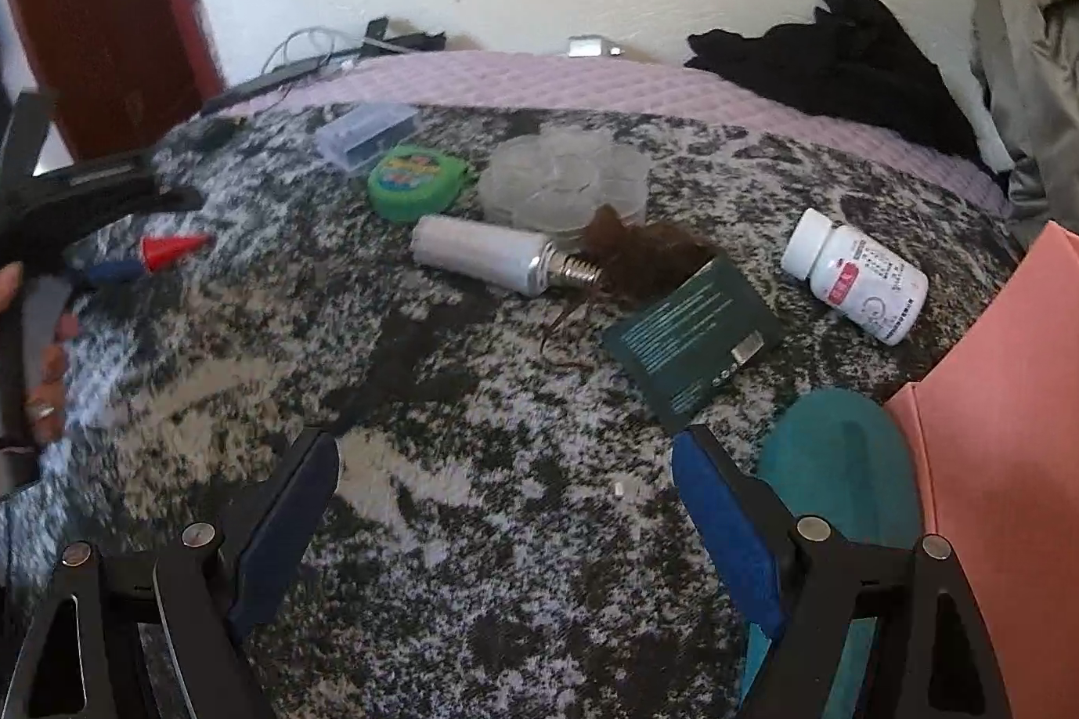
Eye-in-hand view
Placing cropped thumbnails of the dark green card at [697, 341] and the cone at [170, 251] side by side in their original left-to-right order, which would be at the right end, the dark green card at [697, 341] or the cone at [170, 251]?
the dark green card
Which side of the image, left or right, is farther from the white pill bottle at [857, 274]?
left
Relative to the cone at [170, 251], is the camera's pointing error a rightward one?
yes
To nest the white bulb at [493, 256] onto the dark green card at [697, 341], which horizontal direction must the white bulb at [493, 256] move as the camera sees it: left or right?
right
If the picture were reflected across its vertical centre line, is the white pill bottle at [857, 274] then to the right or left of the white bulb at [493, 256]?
left
